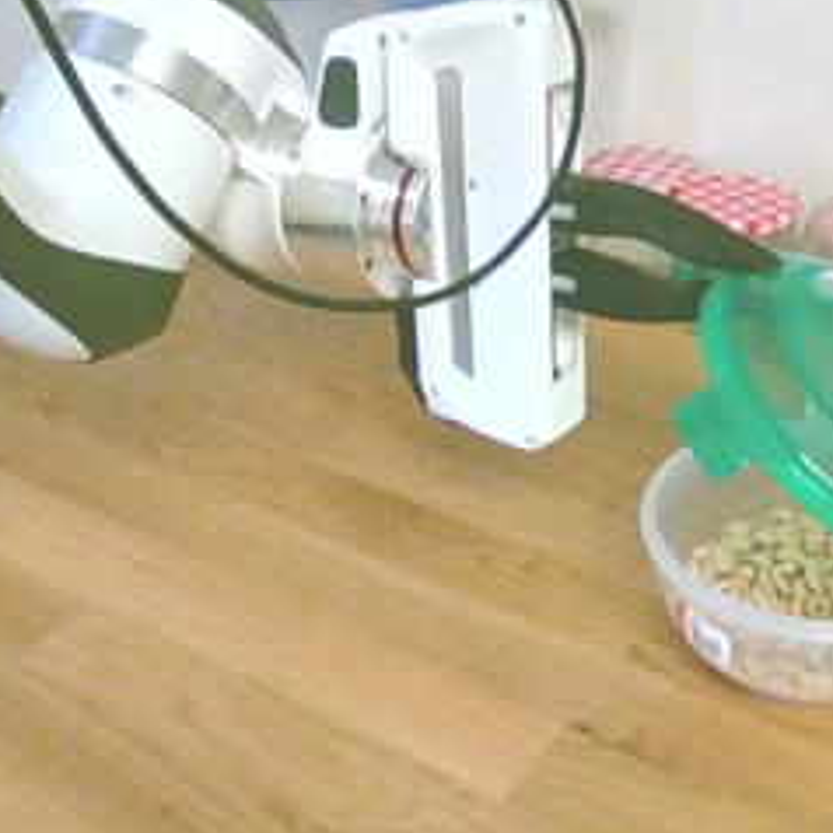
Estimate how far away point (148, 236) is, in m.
0.552
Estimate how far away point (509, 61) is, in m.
0.544
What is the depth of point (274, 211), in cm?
61.3
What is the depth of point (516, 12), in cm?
53.7
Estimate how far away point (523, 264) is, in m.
0.579
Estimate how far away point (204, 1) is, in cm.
56.3
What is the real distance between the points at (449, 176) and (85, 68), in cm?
15.4
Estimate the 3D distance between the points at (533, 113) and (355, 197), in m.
0.092
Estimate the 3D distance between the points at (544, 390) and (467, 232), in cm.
7.8
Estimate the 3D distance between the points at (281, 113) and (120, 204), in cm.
9.9
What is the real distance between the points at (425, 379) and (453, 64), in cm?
15.4
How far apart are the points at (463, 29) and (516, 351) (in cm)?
14.1
